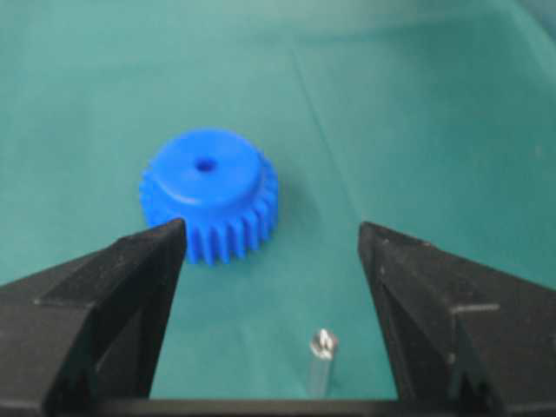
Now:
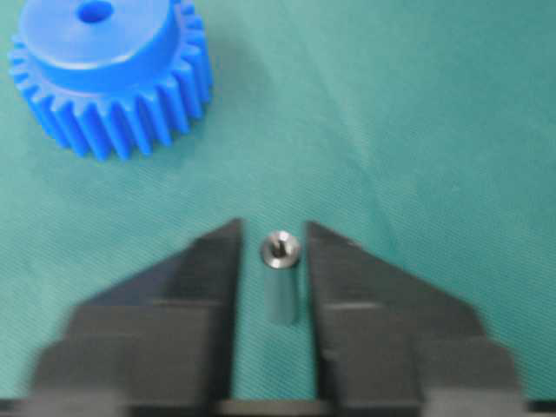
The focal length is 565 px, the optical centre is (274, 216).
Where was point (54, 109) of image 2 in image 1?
hidden
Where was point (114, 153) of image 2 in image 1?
[202, 260]
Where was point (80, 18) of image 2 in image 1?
[196, 167]
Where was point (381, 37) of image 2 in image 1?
[404, 191]
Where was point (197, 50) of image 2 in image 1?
[271, 193]
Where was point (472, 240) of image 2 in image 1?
hidden
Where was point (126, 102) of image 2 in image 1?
[220, 228]
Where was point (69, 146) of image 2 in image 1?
hidden
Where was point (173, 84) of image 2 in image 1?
[253, 216]
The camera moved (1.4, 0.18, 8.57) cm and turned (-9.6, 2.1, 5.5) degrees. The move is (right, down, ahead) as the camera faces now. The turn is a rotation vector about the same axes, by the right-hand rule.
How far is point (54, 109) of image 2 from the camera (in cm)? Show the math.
Same point in image 1: hidden, so can't triangulate
Depth ≈ 21.2 cm
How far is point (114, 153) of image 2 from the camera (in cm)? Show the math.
Same point in image 1: (202, 260)
Lens distortion: small
With the camera's turn undone = (202, 260) rotated by (9.6, -2.1, -5.5) degrees = (181, 173)
Parallax in x = 181 − 114 = 67 px
Pixels from centre = 181 − 274 = -93 px
Depth = (focal length × move right − pixels from centre × move ahead) ÷ parallax = (565 × 1.4 − (-93) × 8.57) ÷ 67 = (791 − (-797.01)) ÷ 67 = 1588.01 ÷ 67 = 23.7 cm
